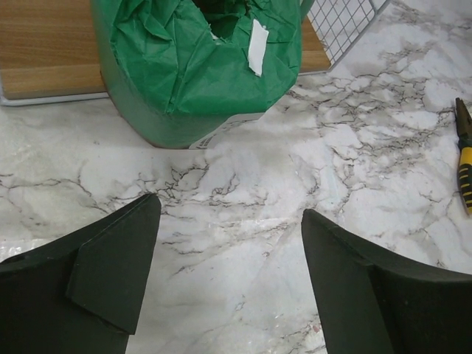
What depth would a depth sensor at the camera report for the wooden board at (48,47) in m? Roughly is fine. Answer: The camera is 0.21 metres from the wooden board at (48,47).
For the wooden board at (48,47), what's the left/right correction for the gripper in m? Roughly is fine. Answer: For the wooden board at (48,47): 0.13 metres to the left.
